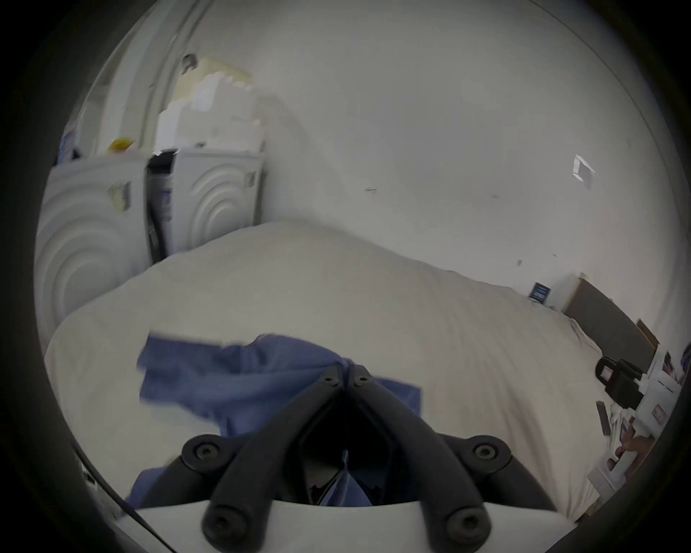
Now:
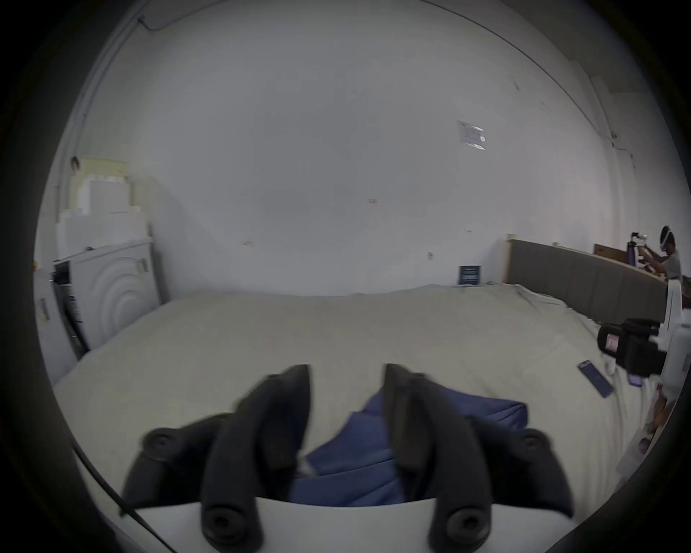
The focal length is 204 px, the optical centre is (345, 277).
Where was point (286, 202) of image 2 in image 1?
[419, 167]
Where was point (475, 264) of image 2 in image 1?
[548, 286]
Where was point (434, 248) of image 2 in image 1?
[524, 258]
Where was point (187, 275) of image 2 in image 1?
[291, 202]
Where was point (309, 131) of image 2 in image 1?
[455, 110]
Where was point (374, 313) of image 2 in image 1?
[473, 295]
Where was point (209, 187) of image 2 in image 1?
[342, 124]
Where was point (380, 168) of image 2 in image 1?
[507, 169]
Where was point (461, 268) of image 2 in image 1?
[536, 284]
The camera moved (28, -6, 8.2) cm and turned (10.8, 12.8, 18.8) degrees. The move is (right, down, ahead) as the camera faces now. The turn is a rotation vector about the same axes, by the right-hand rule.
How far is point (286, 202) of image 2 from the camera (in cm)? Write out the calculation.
Match in image 1: (419, 167)
Lens distortion: too large to triangulate
Depth: about 94.1 cm
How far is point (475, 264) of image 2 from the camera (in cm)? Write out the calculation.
Match in image 1: (548, 286)
Lens distortion: too large to triangulate
Depth: about 114.7 cm
